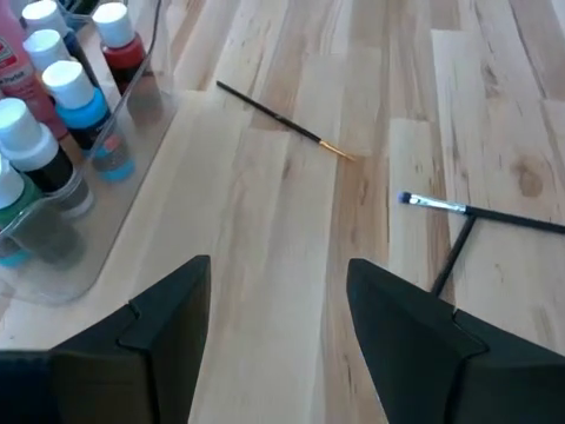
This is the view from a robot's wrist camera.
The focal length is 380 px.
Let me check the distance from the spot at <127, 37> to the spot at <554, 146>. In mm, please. 364 mm
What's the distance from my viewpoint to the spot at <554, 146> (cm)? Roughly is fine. 34 cm
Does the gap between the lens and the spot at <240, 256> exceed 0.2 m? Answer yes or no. yes
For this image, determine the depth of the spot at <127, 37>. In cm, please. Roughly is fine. 29 cm
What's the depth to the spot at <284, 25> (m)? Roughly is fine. 0.44 m
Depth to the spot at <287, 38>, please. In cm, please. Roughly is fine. 43 cm
